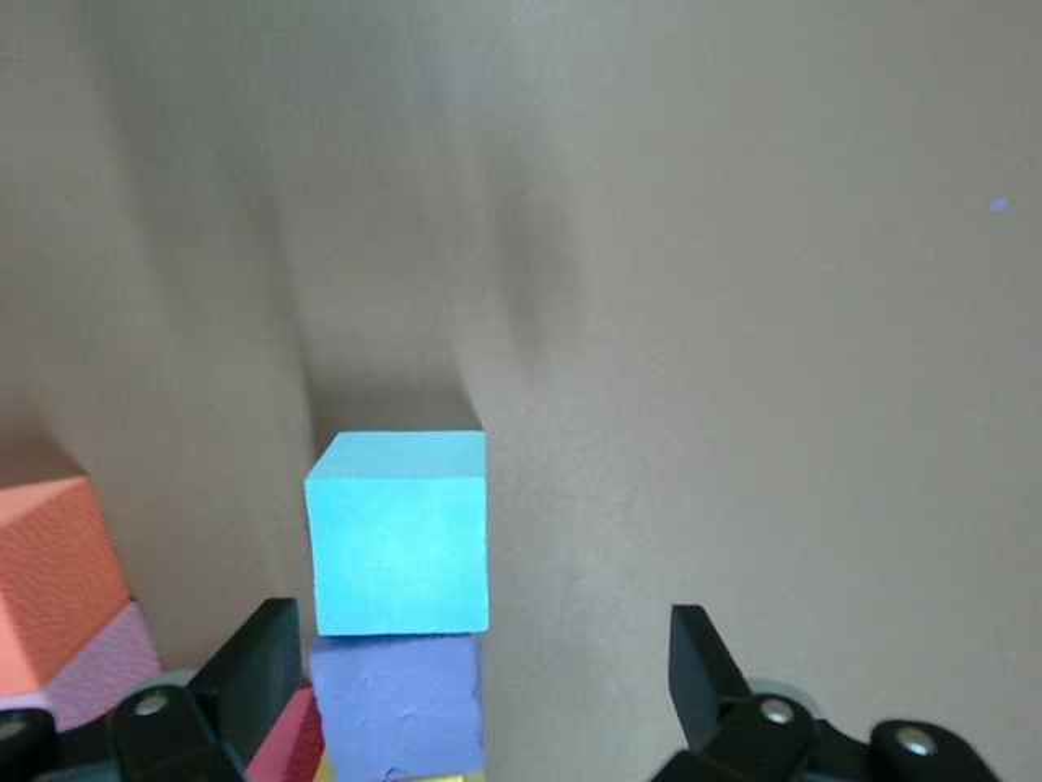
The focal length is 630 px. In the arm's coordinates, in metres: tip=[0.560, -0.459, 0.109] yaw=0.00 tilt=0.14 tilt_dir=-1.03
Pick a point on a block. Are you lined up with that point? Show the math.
Block: at (396, 497)
Going straight down, the gripper lands at: (484, 570)
Gap right in the image ≈ -0.027 m
Gap up in the image ≈ 0.025 m
Image right, in the arm's axes = (cos(yaw), sin(yaw)) = (cos(0.00), sin(0.00)) = (1.000, 0.000)
Image up, in the arm's axes = (-sin(yaw), cos(yaw)) = (0.000, 1.000)
Move = gap right × image right + gap up × image up = -0.027 × (1.000, 0.000) + 0.025 × (0.000, 1.000) = (-0.027, 0.025) m
Target = tip + move = (0.560, -0.459) + (-0.027, 0.025) = (0.533, -0.434) m
Length of the move = √((-0.027)² + 0.025²) = 0.037 m
Lined up (within 0.02 m)? 0.037 ≥ 0.02, so no
